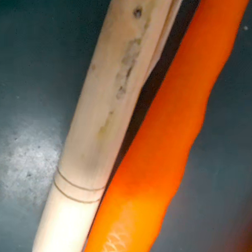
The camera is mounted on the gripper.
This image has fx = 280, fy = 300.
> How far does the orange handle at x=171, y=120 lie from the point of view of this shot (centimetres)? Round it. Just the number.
12
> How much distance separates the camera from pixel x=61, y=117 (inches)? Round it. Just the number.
5
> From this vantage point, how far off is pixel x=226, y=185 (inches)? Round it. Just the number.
6
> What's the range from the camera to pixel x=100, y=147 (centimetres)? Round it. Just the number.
11
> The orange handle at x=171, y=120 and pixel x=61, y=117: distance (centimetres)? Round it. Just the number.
5
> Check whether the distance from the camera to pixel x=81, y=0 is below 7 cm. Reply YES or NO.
NO
